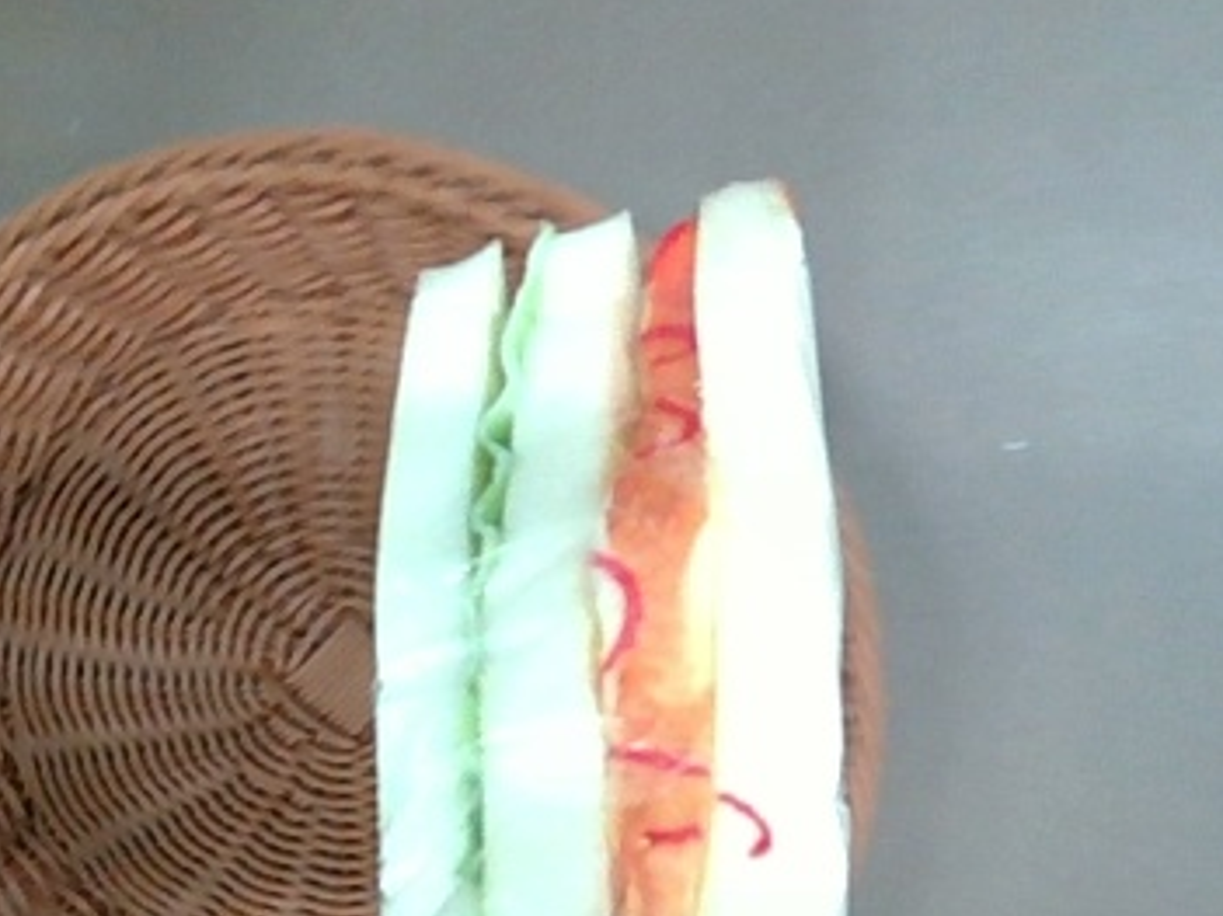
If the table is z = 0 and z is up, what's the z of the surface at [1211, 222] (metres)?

Relative to the table, the height of the surface at [1211, 222] is 0.000 m.

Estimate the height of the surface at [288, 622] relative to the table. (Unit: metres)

Measured up from the table, the surface at [288, 622] is at 0.017 m.

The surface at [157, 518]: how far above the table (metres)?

Relative to the table, the height of the surface at [157, 518] is 0.016 m.

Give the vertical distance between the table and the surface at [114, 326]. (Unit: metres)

Relative to the table, the height of the surface at [114, 326] is 0.025 m.

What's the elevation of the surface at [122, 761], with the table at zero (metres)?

Measured up from the table, the surface at [122, 761] is at 0.016 m.

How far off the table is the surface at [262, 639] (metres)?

The surface at [262, 639] is 0.017 m above the table.

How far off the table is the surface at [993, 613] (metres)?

Relative to the table, the height of the surface at [993, 613] is 0.000 m.

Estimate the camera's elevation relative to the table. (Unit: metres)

The camera is 0.396 m above the table.

